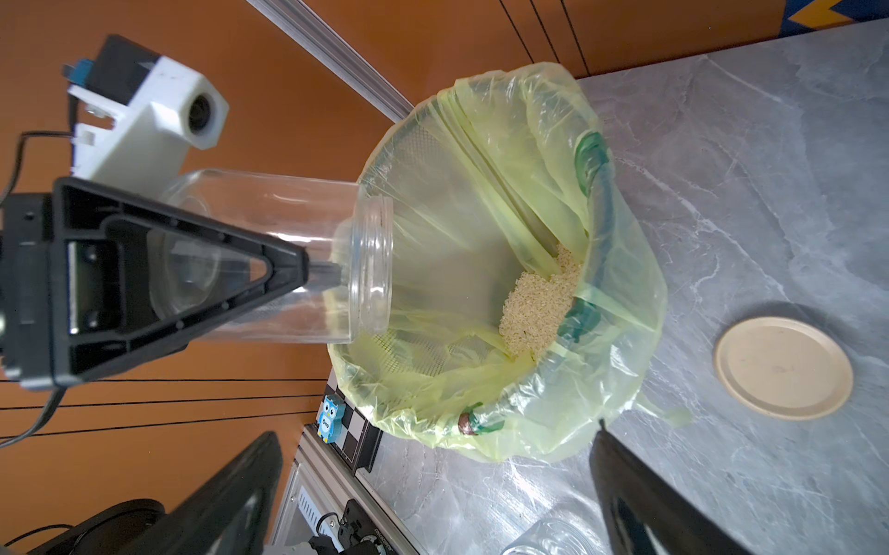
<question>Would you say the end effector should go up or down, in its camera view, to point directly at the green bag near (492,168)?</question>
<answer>up</answer>
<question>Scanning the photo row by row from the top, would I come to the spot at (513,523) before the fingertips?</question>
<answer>no</answer>
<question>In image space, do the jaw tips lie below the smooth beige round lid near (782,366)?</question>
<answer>yes</answer>
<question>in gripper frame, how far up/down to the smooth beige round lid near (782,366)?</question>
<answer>down 4.0 inches</answer>
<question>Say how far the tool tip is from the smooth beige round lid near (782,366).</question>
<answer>approximately 13.6 inches</answer>
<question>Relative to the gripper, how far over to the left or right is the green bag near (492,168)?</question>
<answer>right 1.9 inches</answer>
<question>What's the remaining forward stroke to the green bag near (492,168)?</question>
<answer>approximately 8.9 inches</answer>
